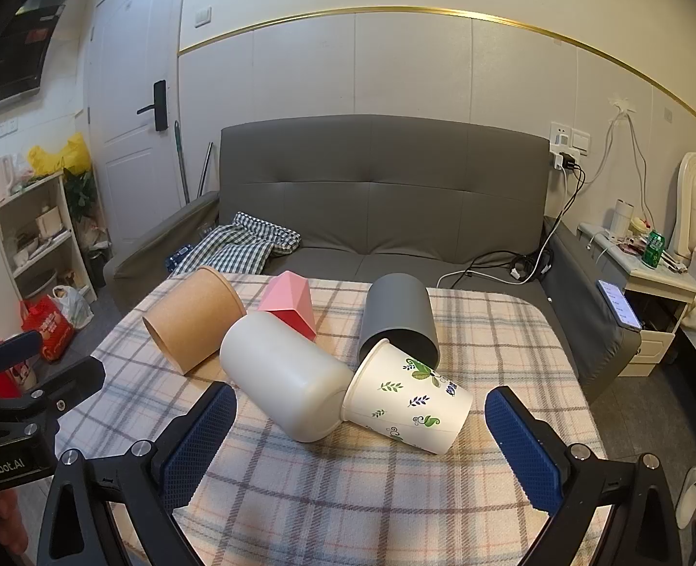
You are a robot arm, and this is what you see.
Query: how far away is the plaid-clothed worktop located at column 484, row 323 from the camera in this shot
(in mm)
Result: About 337 mm from the camera.
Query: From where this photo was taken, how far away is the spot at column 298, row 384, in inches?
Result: 7 in from the camera.
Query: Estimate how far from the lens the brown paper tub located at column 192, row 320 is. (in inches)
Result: Somewhere near 10 in.
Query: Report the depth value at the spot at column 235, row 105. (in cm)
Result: The spot at column 235, row 105 sits about 97 cm away.
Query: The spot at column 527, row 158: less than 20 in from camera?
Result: no
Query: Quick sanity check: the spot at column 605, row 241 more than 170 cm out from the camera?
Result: no
